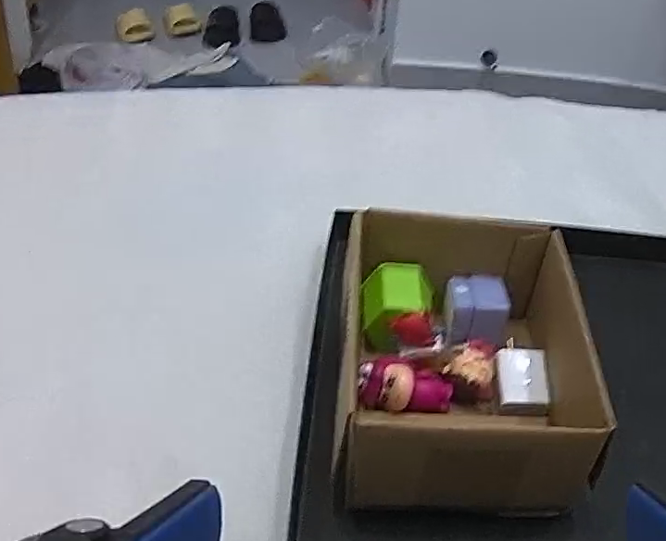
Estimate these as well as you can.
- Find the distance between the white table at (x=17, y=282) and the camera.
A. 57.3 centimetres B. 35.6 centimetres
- A. 57.3 centimetres
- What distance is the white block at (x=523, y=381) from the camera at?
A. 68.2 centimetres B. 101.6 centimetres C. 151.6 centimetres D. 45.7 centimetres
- D. 45.7 centimetres
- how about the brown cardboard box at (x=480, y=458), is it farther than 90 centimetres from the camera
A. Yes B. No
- B. No
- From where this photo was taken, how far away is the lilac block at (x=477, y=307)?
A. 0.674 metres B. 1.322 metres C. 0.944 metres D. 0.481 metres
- D. 0.481 metres
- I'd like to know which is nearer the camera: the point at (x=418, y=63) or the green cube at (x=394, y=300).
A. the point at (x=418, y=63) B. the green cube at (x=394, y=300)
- B. the green cube at (x=394, y=300)
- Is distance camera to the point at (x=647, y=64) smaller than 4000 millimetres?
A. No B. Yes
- B. Yes
